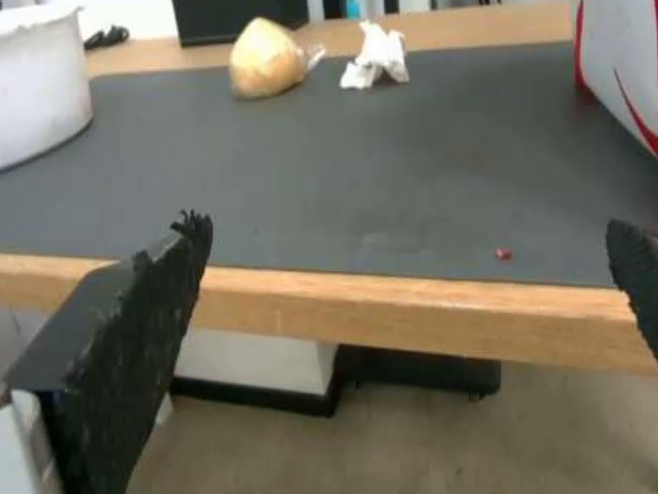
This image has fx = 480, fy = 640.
**Question:** Give an estimate of the distance between the spot at pixel (x=531, y=165) and the spot at pixel (x=289, y=67). In inches, please. Reply in plain English.
**Answer:** The actual distance between the spot at pixel (x=531, y=165) and the spot at pixel (x=289, y=67) is close to 11.8 in.

**Question:** Which is nearest the camera out of the spot at pixel (x=616, y=459) and the spot at pixel (x=289, y=67)? Reply in plain English.
**Answer:** Between the spot at pixel (x=289, y=67) and the spot at pixel (x=616, y=459), the nearer to the camera turns out to be the spot at pixel (x=289, y=67).

**Question:** How far is the spot at pixel (x=456, y=199) from where the picture was taken in inches? Reply in plain English.
**Answer:** Relative to the camera, the spot at pixel (x=456, y=199) sits at a depth of 11.5 in.

**Question:** Find how much deeper the spot at pixel (x=531, y=165) is than the spot at pixel (x=391, y=287) in this image. In inches, please. Reply in plain English.
**Answer:** The offset in depth of the spot at pixel (x=531, y=165) relative to the spot at pixel (x=391, y=287) is 2.7 in.

